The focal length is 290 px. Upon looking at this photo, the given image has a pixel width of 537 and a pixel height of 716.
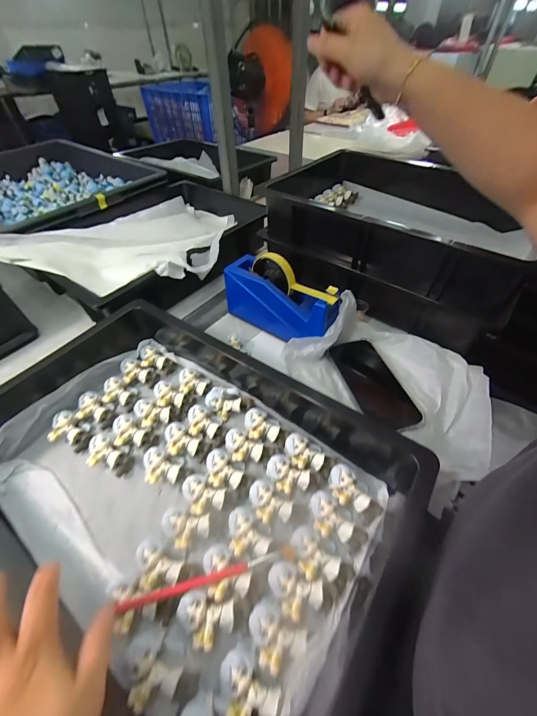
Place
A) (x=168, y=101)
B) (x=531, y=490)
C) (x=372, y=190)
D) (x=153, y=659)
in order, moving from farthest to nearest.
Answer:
(x=168, y=101) → (x=372, y=190) → (x=153, y=659) → (x=531, y=490)

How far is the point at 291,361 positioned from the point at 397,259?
0.223 meters

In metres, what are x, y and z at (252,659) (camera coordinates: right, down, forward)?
(-0.013, 0.243, 0.231)

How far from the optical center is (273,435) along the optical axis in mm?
368

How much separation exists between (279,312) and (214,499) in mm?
290

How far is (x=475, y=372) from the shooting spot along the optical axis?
42.8 centimetres

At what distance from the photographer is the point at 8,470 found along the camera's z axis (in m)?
0.347

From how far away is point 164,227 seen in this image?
0.693 meters

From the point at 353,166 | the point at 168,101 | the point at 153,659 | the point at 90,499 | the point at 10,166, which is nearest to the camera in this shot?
the point at 153,659

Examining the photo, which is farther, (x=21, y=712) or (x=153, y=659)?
(x=153, y=659)

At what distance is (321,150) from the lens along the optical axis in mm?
1638

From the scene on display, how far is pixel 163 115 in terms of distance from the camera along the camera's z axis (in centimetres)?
196.8

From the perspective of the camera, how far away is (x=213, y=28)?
1.589 feet

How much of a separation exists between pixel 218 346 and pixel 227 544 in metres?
0.221

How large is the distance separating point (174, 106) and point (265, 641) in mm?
2490

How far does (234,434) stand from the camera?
0.354 m

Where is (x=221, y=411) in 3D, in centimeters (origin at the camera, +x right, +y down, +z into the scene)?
(-6.4, 7.3, 39.5)

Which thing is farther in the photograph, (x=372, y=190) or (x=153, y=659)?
(x=372, y=190)

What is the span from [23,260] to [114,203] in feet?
0.849

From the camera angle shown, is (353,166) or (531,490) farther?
(353,166)

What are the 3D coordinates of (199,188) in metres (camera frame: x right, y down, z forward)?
(-0.179, -0.437, 0.741)

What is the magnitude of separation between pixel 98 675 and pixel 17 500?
0.244 meters

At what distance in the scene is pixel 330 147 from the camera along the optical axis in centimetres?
154.0
